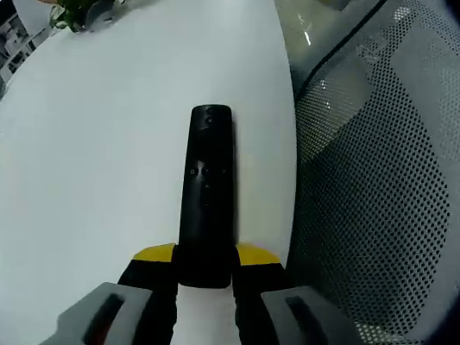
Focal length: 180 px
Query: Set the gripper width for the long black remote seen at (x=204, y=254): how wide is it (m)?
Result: 0.036 m
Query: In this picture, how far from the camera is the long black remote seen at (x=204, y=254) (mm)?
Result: 107 mm
